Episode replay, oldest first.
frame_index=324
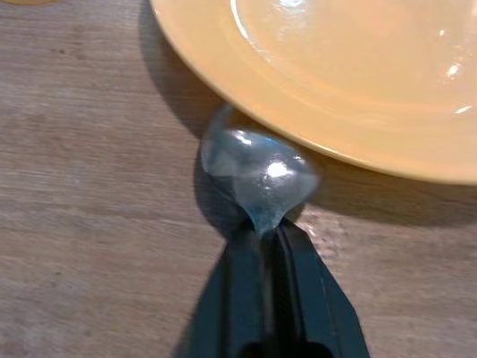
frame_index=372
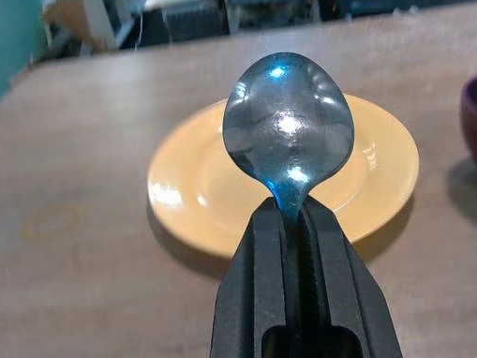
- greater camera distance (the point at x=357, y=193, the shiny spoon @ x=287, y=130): The point at x=357, y=193
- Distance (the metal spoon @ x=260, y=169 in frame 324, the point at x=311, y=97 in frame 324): 4.0 cm
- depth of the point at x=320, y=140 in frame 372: 12.2 cm
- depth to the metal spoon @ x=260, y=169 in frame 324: 10.5 cm
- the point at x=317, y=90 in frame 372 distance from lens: 13.4 cm
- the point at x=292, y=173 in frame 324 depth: 10.6 cm
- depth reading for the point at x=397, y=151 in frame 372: 28.7 cm
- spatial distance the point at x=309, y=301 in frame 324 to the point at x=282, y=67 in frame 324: 9.2 cm
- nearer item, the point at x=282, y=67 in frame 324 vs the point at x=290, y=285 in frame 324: The point at x=290, y=285 in frame 324
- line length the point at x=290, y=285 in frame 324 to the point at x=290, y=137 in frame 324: 4.6 cm
